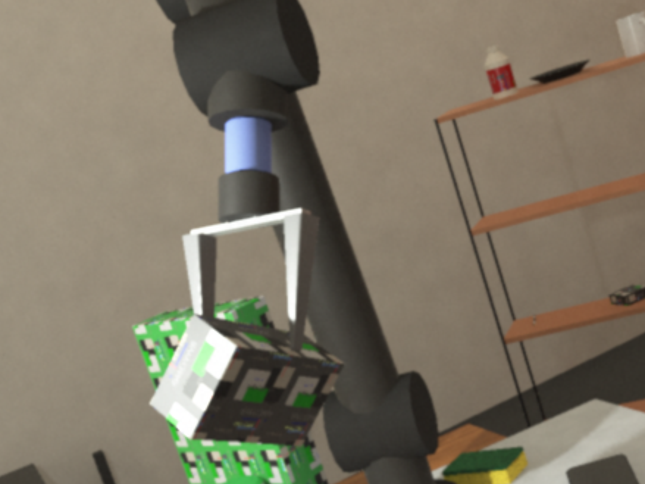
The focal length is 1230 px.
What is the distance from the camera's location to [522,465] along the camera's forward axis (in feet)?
5.043

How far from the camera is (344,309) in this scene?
1378 millimetres

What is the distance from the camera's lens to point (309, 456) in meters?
1.504

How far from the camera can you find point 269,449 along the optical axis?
4.870 ft

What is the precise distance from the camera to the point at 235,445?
1526 mm

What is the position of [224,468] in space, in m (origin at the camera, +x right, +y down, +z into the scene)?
(-0.126, 0.289, 1.558)

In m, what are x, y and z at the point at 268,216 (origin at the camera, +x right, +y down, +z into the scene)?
(-0.050, -0.023, 1.144)

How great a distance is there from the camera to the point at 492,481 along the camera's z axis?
4.974ft

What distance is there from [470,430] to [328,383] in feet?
2.147

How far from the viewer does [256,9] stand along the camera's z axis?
1.155 meters

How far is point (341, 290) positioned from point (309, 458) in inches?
9.91

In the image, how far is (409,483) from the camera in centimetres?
142.3
